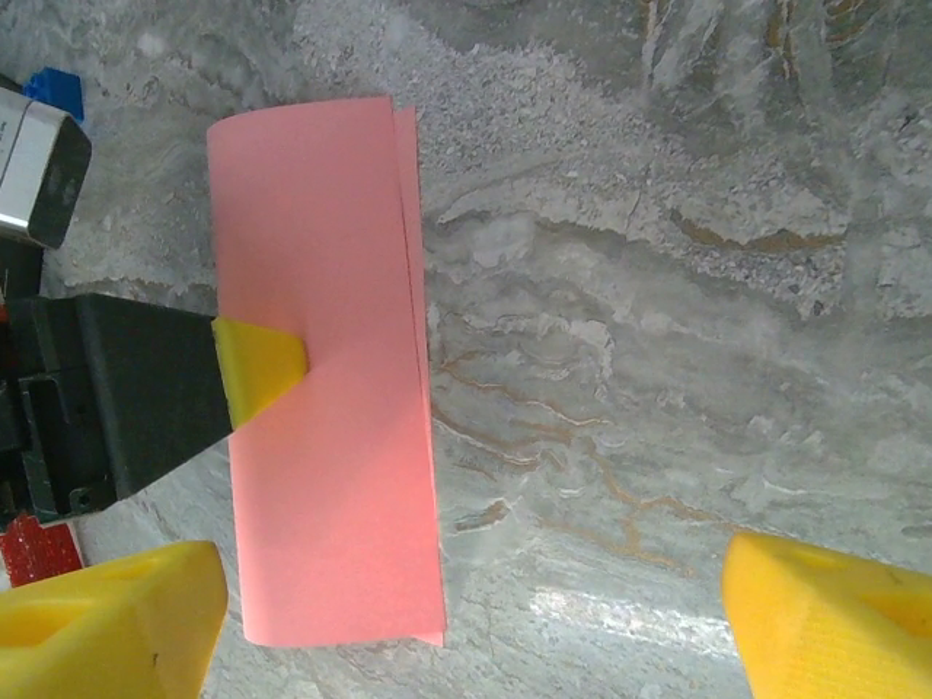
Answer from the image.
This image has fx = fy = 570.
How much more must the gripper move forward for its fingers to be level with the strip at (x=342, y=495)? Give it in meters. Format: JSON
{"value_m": 0.096}
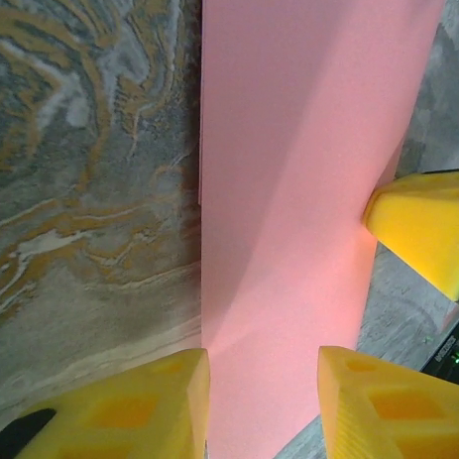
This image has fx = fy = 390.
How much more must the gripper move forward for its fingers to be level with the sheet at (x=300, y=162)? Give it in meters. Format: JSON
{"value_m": 0.033}
